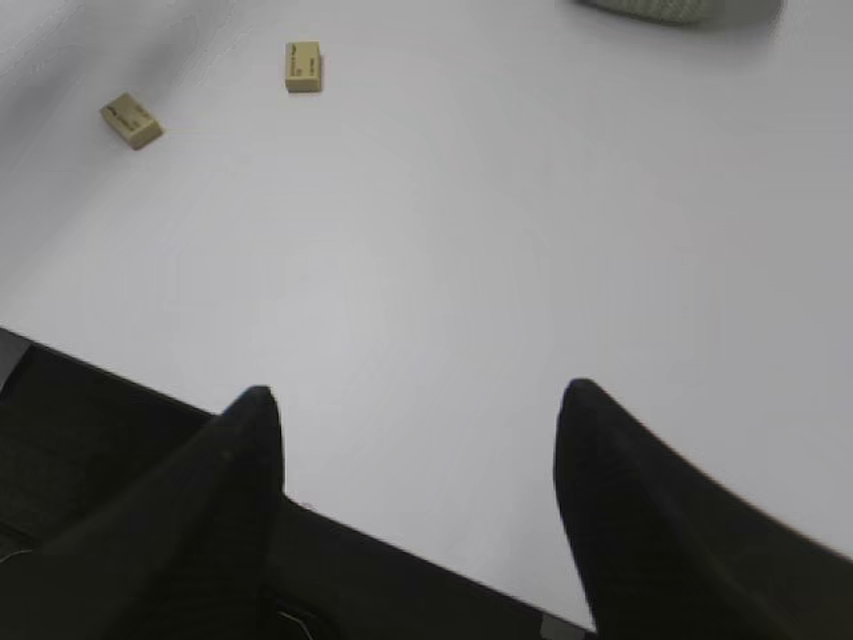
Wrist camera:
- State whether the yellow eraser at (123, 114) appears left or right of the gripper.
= left
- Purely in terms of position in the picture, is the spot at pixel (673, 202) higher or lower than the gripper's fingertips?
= higher
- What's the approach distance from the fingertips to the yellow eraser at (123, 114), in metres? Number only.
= 0.318
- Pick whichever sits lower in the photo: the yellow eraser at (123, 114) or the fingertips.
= the fingertips
